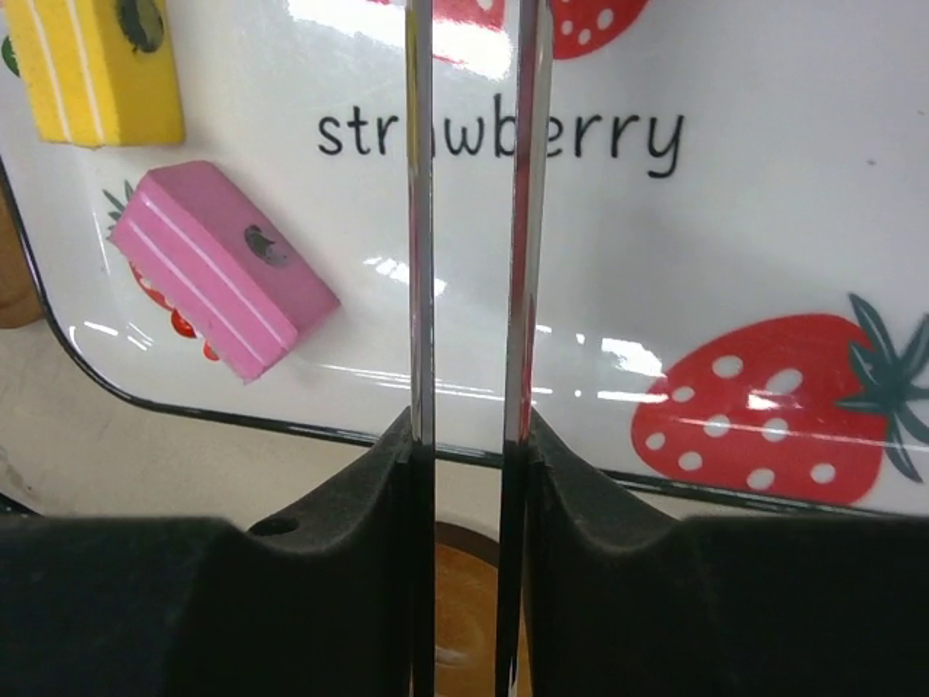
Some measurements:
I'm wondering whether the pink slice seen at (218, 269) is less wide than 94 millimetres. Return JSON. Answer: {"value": true}
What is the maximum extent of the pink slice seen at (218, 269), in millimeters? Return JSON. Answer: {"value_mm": 67}
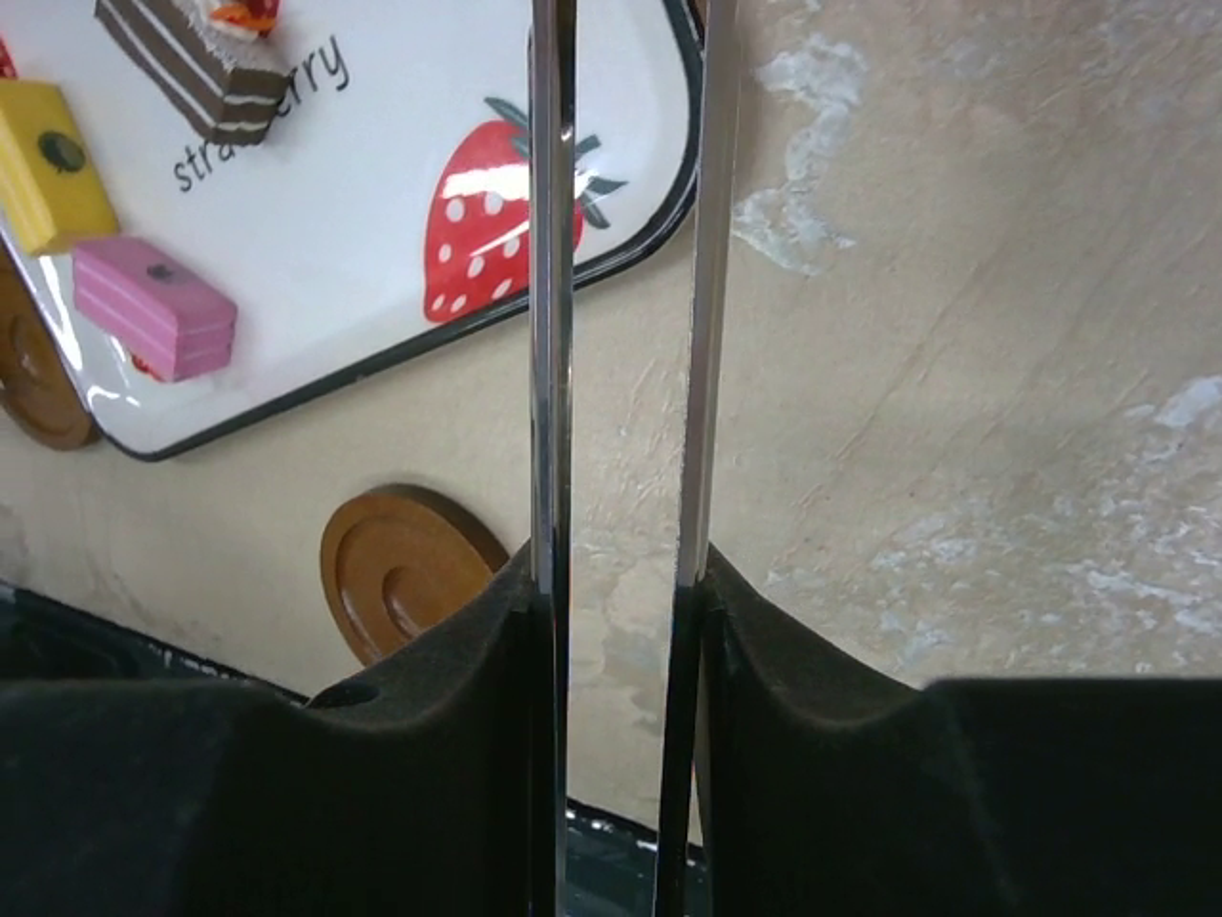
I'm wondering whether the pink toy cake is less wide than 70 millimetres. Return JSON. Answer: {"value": true}
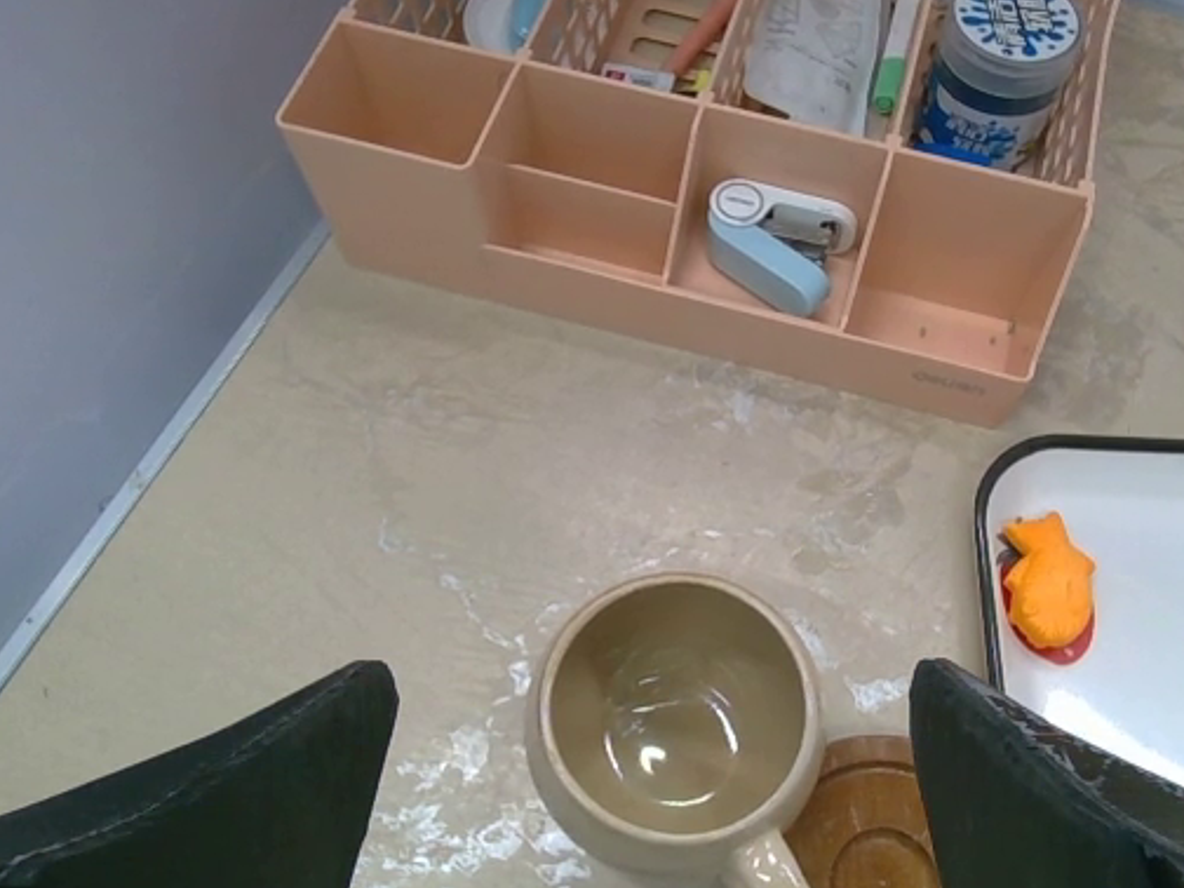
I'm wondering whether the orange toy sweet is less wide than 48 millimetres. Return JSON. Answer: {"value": true}
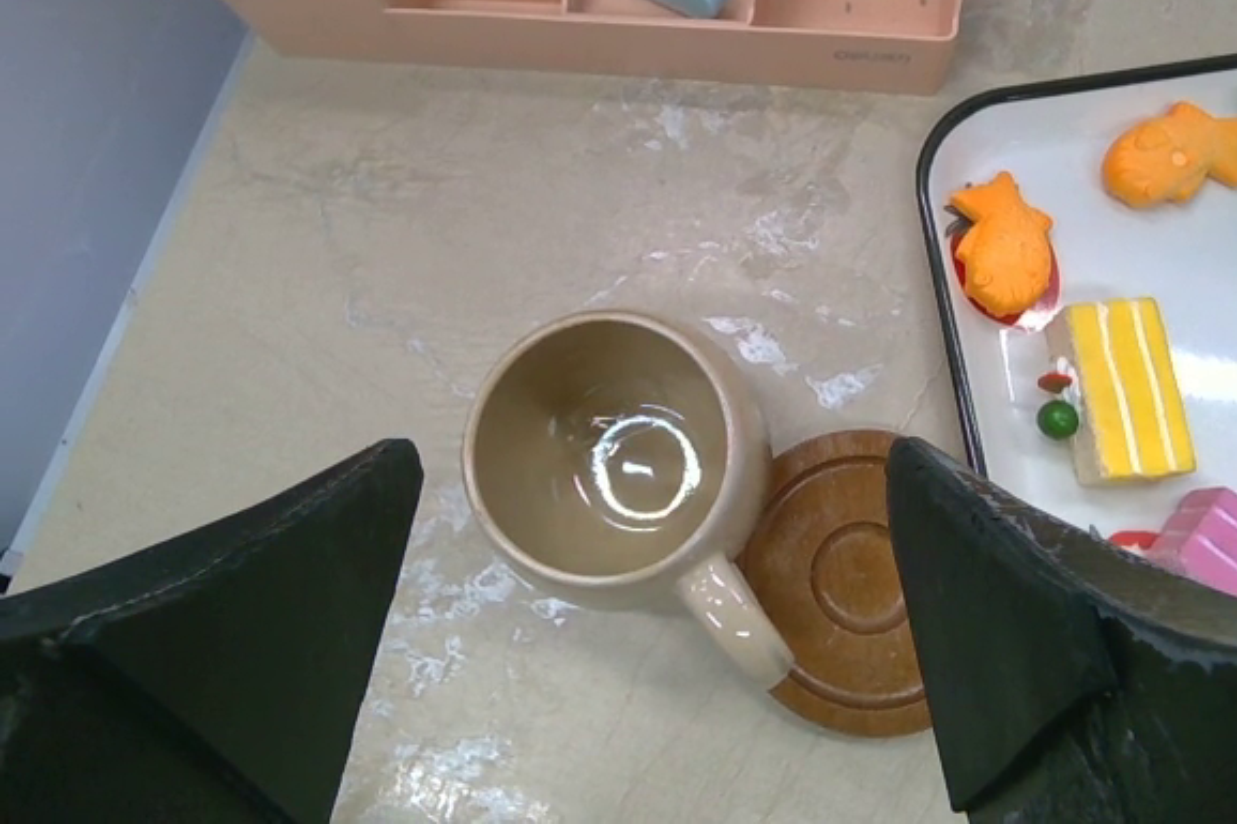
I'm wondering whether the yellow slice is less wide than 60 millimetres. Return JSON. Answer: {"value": true}
